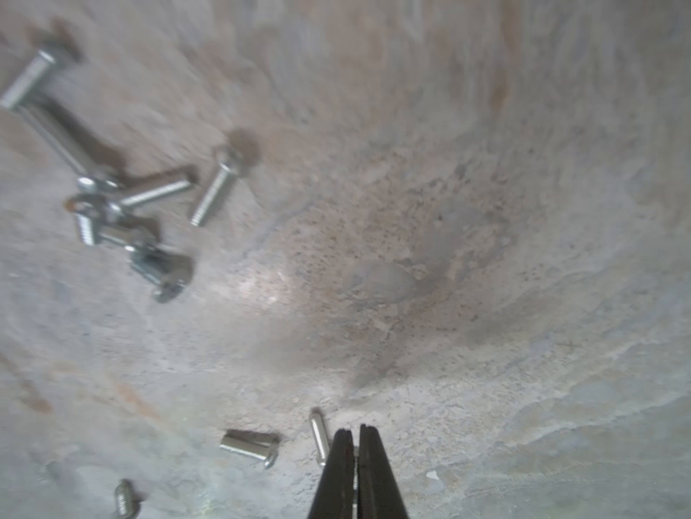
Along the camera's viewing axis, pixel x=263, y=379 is 4.4 in out.
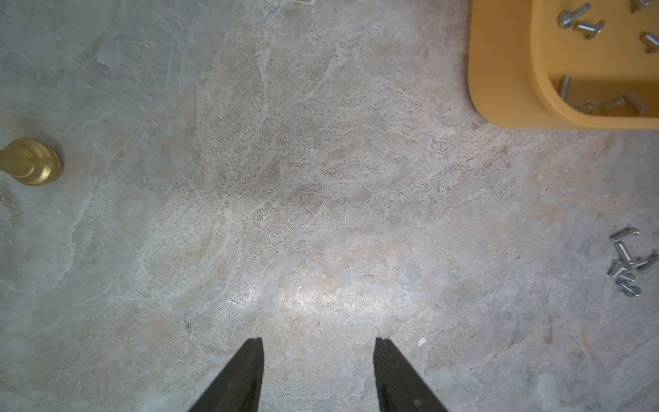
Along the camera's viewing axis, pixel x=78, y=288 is 6.9 in out.
